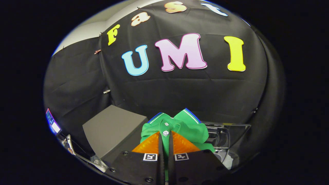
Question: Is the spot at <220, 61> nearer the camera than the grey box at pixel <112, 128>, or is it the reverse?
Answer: grey box at pixel <112, 128>

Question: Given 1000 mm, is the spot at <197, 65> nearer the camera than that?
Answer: Yep.

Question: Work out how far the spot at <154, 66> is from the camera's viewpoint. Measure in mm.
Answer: 685

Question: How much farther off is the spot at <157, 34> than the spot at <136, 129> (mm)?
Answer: 220

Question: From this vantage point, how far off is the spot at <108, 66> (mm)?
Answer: 892

